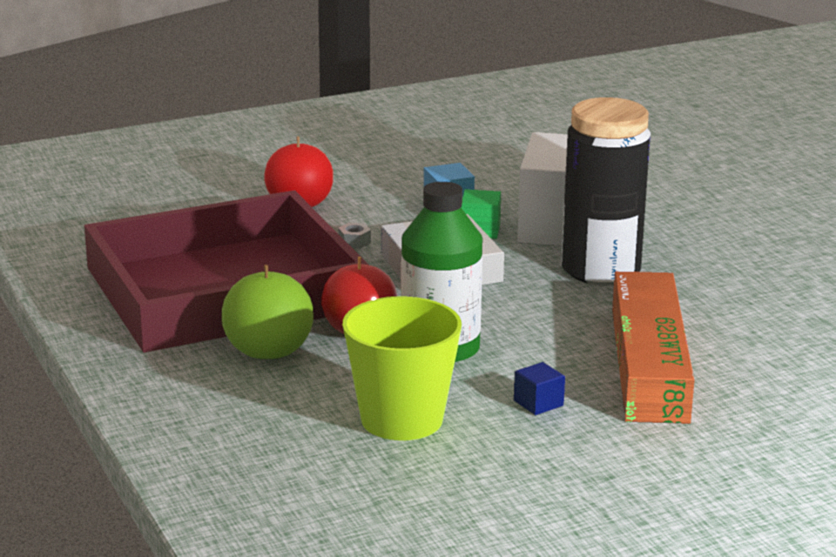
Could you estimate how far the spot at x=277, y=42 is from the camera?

Maybe 4.82m.

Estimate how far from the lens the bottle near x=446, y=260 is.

Roughly 1.34m.

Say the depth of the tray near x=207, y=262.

Around 1.54m.

